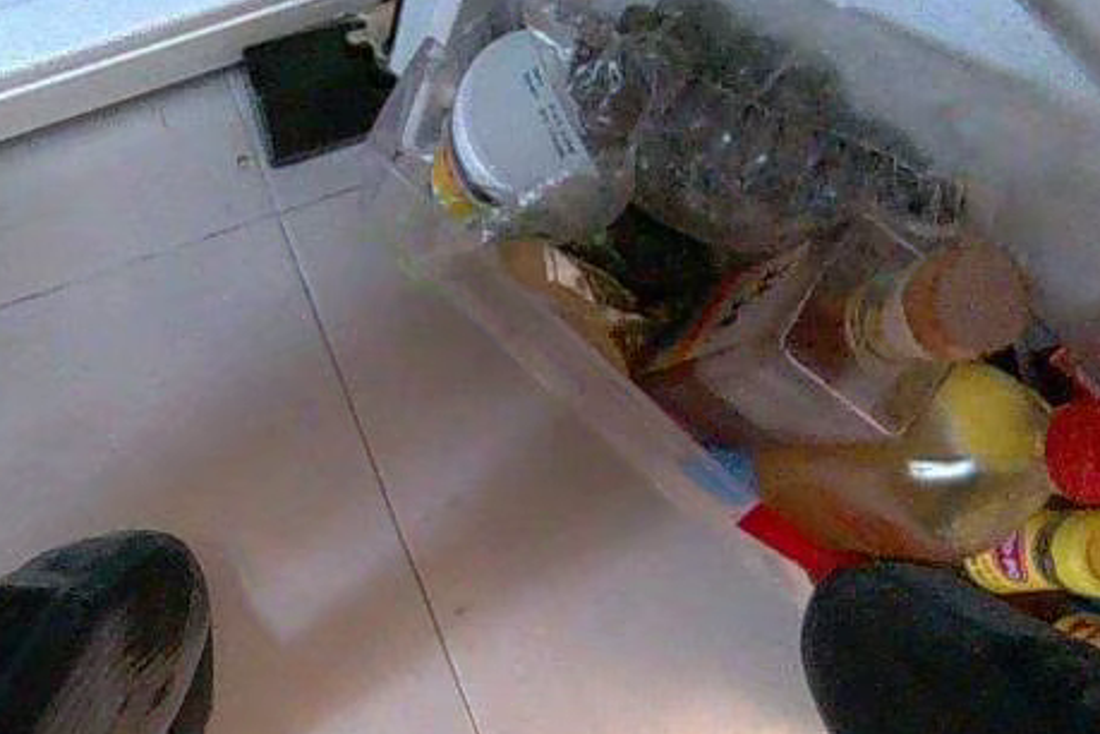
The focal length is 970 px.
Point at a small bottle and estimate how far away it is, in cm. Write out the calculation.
Pixel: (1086, 552)
Opposite edges: (1058, 512), (1058, 588)
Size in pixels = 588 - 512 = 76 px
True size: about 3.0 cm
Depth = focal length * true size / size in pixels = 970 * 3.0 / 76 = 38.3 cm
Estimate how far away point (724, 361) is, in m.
0.415
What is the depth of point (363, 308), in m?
0.632
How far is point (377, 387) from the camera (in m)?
0.635
